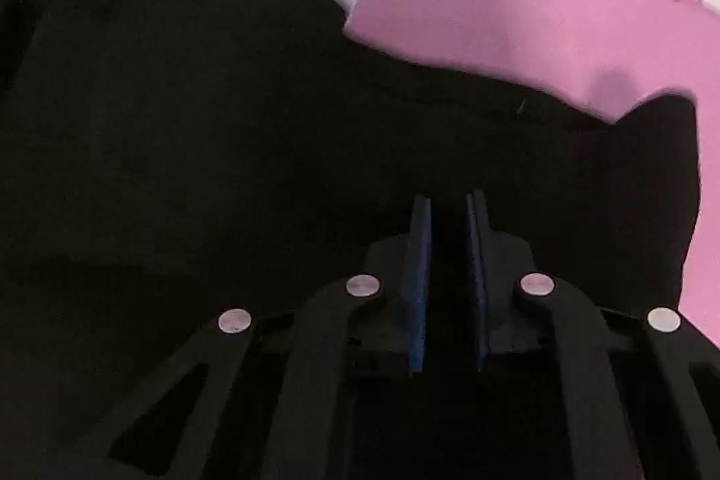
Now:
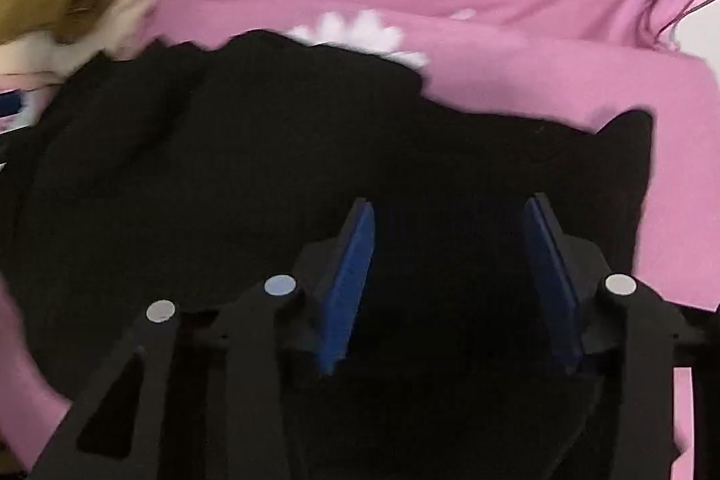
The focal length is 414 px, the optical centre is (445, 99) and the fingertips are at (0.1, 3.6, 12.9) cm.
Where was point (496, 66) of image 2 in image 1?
out of view
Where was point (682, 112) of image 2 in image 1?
[716, 93]
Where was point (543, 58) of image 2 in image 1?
out of view
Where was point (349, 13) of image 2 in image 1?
out of view
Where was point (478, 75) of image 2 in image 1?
[432, 2]
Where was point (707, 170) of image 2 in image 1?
out of view
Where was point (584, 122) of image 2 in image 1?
[587, 96]
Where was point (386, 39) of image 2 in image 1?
out of view
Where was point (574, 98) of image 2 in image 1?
[568, 52]
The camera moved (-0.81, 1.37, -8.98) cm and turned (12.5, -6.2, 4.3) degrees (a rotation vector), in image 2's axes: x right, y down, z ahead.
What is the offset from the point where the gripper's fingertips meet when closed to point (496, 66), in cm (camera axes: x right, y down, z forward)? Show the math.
In image 1: out of view, so can't triangulate
Depth ≈ 26.5 cm
Right of the camera = (x - centre x) * depth / focal length = (496 - 445) * 26.5 / 414 = 3.3 cm
Down from the camera = (y - centre y) * depth / focal length = (66 - 99) * 26.5 / 414 = -2.1 cm
Offset = (right, down, depth) - fingertips = (3.3, -2.1, 26.5) - (0.1, 3.6, 12.9) = (3.2, -5.7, 13.6) cm
If I closed now, would that point be between the fingertips? no
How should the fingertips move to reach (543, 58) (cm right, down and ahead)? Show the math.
In image 1: out of view, so can't triangulate
Depth ≈ 26.6 cm
Right of the camera = (x - centre x) * depth / focal length = (543 - 445) * 26.6 / 414 = 6.3 cm
Down from the camera = (y - centre y) * depth / focal length = (58 - 99) * 26.6 / 414 = -2.6 cm
Offset = (right, down, depth) - fingertips = (6.3, -2.6, 26.6) - (0.1, 3.6, 12.9) = (6.2, -6.2, 13.7) cm
If I closed now, would that point be between the fingertips? no
